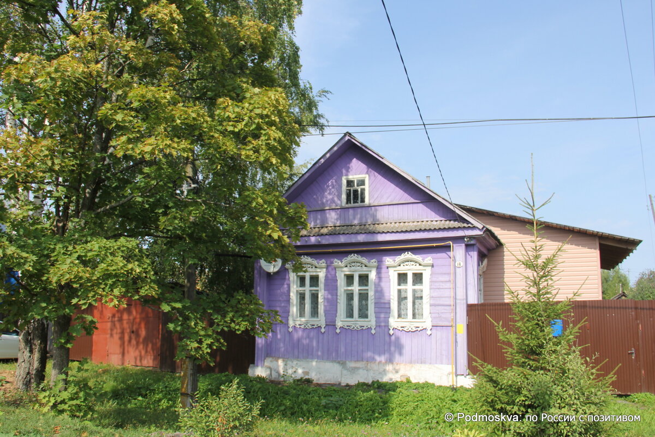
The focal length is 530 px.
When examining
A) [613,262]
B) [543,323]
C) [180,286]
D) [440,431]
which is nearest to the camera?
[543,323]

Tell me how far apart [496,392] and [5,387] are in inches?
421

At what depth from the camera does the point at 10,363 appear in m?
17.9

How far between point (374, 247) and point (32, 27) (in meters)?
8.94

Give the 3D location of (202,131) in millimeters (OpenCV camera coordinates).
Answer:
(-2100, -1461, 8930)

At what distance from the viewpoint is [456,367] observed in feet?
40.2

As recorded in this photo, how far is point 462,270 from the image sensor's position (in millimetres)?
12719

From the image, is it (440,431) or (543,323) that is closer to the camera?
(543,323)

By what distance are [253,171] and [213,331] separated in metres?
8.03

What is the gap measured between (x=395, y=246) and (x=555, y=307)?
6.79m

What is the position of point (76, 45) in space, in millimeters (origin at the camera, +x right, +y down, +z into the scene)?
(-4019, -2773, 8500)

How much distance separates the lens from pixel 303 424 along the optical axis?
952 centimetres

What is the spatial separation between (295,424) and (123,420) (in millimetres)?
3037

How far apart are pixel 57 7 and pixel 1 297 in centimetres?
520

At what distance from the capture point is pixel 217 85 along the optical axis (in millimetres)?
10820

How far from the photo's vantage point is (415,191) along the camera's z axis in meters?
13.8

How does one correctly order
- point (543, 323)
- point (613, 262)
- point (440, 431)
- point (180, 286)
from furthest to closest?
point (613, 262) > point (180, 286) > point (440, 431) > point (543, 323)

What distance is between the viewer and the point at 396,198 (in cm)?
1405

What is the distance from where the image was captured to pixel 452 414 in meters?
9.23

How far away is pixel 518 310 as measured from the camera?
22.9 feet

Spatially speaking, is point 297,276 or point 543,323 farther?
point 297,276

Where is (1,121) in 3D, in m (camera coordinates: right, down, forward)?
(-9.35, -2.77, 15.23)

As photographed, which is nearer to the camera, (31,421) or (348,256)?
(31,421)
